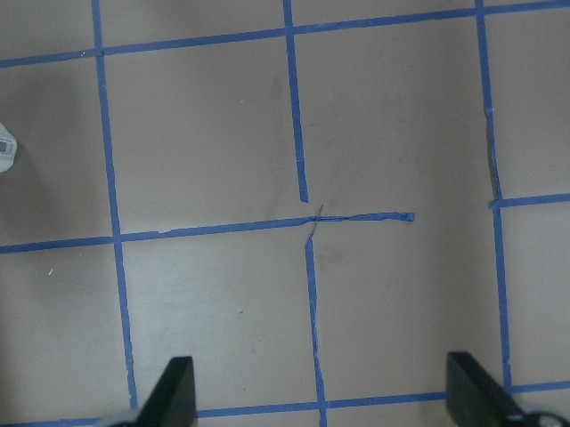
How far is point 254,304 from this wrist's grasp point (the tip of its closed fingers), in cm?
37.5

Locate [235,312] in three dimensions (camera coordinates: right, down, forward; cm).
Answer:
(-6.4, 12.5, 52.8)

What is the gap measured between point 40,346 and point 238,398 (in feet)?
0.872

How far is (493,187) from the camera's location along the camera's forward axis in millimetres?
515

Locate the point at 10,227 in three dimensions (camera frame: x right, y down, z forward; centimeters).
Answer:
(-35.6, 1.5, 53.2)

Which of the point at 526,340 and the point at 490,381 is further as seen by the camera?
the point at 526,340

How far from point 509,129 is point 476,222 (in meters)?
0.123

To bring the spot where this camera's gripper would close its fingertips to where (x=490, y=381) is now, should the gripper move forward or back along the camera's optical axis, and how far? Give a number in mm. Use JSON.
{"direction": "back", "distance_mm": 38}

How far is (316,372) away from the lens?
52.8 centimetres

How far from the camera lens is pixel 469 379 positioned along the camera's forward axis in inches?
4.94

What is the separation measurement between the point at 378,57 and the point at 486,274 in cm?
30.4

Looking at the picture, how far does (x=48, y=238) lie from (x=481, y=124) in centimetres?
56.6

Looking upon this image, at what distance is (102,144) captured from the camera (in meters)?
0.526

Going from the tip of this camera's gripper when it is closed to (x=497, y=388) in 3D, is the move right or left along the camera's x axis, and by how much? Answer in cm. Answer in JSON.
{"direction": "right", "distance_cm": 4.9}

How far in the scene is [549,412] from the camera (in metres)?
0.521

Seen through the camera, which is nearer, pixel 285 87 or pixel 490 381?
pixel 490 381

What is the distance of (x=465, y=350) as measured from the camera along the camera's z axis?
52.2 cm

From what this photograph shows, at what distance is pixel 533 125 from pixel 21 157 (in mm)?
647

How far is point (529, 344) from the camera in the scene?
519 millimetres

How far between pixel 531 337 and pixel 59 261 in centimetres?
60.8

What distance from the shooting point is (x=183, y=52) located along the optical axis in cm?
52.0

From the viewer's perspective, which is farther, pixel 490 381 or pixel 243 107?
pixel 243 107

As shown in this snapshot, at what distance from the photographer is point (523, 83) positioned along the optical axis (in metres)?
0.510

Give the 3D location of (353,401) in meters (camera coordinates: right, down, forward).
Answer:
(0.086, 0.238, 0.527)

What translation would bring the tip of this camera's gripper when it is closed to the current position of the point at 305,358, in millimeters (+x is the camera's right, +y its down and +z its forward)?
(13, 125, 367)
